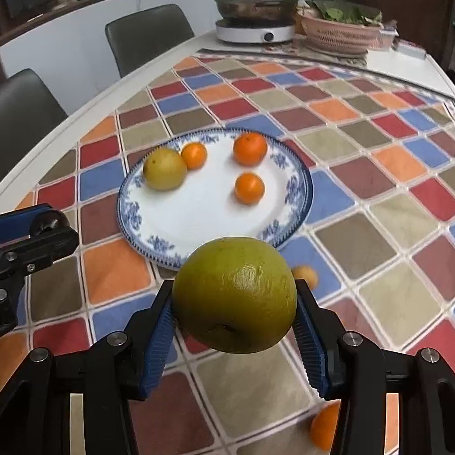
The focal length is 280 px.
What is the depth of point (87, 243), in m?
0.276
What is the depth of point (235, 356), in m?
0.196
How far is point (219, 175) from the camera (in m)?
0.327
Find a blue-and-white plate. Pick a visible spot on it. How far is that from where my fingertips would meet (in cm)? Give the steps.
Where the fingertips would meet: pixel (236, 288), depth: about 12.9 cm
Blue-and-white plate: pixel (166, 225), depth: about 28.1 cm
Forward = object depth - fingertip depth = 28.1 - 12.9 = 15.2 cm
Right of the fingertips: about -7.1 cm
Down from the fingertips: about -2.3 cm
Straight-line distance = sqrt(forward^2 + right^2 + down^2) = sqrt(15.2^2 + (-7.1)^2 + (-2.3)^2) = 16.9 cm
